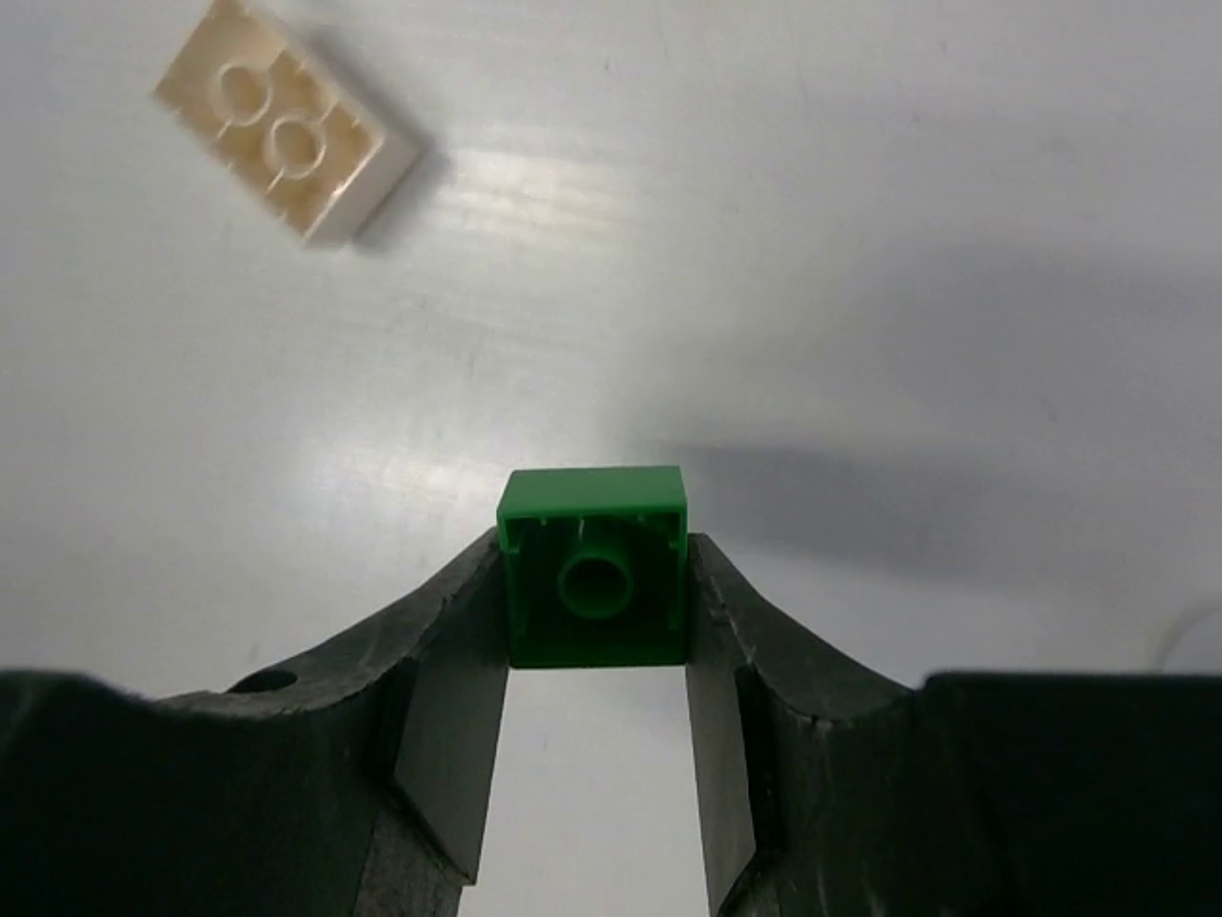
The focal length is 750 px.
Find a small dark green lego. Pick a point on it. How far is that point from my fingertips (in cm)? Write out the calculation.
Where the fingertips would meet: pixel (599, 547), depth ≈ 14.9 cm
Small dark green lego: pixel (592, 535), depth ≈ 13.2 cm
Forward = object depth - fingertip depth = 13.2 - 14.9 = -1.7 cm
Right of the fingertips ≈ -0.1 cm
Down from the fingertips ≈ -0.4 cm
Straight-line distance = √(forward² + right² + down²) = √((-1.7)² + (-0.1)² + (-0.4)²) = 1.7 cm
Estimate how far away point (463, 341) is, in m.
0.20
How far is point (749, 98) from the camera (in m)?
0.17
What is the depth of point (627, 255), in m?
0.18
